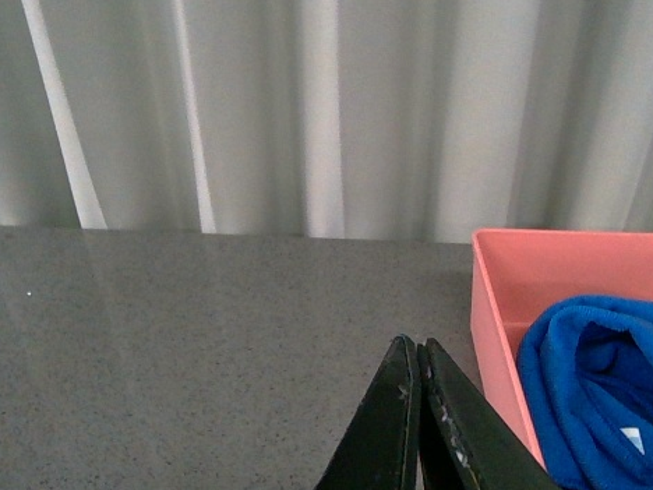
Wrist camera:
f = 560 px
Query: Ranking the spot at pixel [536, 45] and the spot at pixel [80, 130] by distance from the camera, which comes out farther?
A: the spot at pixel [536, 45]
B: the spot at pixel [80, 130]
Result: B
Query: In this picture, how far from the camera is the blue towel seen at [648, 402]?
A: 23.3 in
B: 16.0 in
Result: B
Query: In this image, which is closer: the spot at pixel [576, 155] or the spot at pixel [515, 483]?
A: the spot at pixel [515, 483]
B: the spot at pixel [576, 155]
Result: A
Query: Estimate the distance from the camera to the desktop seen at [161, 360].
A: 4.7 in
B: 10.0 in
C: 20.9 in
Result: C
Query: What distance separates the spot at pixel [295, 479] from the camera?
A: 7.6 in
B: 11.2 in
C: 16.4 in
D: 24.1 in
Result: C
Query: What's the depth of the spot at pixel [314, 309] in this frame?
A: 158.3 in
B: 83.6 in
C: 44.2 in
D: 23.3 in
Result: D
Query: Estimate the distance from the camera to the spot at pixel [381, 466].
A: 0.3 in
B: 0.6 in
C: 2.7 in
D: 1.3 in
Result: C
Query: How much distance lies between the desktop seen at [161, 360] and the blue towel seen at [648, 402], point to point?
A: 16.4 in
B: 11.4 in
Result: A
